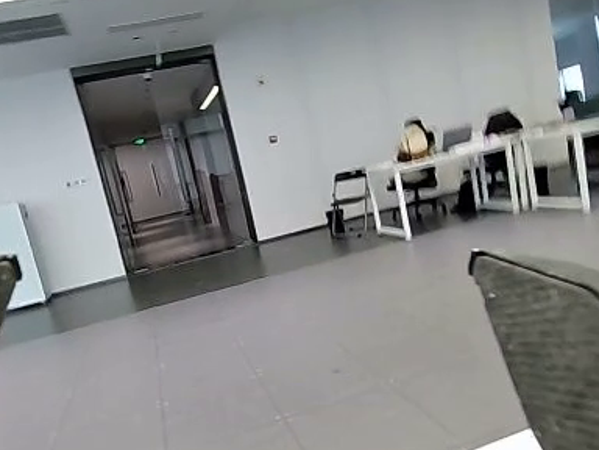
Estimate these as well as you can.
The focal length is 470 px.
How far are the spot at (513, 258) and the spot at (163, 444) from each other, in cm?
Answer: Straight line: 187.7 cm.
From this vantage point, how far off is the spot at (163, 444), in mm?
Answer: 1692 mm or so.
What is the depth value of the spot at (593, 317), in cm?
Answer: Roughly 7.2 cm from the viewpoint.
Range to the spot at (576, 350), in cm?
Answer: Roughly 7.5 cm from the viewpoint.
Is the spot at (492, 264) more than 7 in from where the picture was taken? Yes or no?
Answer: no
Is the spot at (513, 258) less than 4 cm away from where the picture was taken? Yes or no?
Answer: no
